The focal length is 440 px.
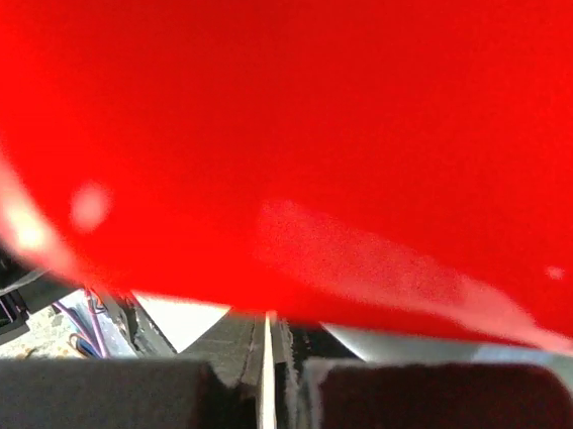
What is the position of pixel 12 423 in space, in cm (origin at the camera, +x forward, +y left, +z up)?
(2.9, 1.9, -1.5)

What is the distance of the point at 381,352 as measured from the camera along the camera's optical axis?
0.126 metres

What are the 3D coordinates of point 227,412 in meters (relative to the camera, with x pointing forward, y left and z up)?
(0.047, 0.006, -0.022)

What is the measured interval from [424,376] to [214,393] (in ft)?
0.063

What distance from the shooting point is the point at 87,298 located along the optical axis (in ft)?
1.709

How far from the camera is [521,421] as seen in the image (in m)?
0.030

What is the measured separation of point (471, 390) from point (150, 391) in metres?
0.023

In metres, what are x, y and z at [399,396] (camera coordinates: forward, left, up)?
(0.031, -0.008, -0.013)

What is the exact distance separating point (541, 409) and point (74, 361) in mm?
34

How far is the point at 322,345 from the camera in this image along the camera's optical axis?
8.3 cm

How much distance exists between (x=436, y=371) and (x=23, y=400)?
0.099ft

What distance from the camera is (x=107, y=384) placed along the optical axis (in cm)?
3.1

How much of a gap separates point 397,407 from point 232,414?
0.068ft

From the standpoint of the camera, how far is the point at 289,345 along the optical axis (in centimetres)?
8.4

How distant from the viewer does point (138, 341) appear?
15.95 inches

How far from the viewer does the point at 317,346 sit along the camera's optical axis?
0.082 meters

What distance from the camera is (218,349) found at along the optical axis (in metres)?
0.080
